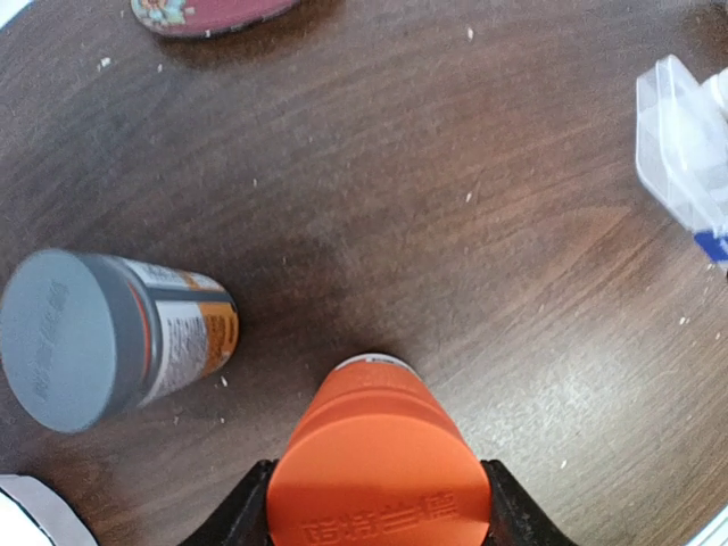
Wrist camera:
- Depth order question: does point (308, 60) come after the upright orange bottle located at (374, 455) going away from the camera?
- yes
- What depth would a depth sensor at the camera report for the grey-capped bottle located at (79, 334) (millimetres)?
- About 79 mm.
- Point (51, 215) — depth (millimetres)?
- 187 mm or so.
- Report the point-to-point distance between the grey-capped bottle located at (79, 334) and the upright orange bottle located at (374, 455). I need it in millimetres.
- Roughly 80 mm in a straight line.
